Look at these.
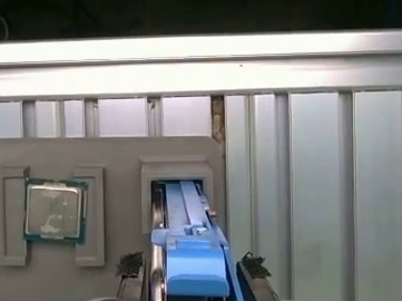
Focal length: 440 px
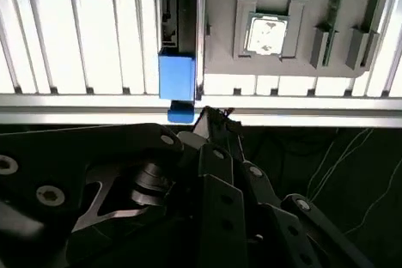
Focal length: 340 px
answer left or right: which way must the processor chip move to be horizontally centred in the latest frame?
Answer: left
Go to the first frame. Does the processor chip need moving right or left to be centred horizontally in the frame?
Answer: right
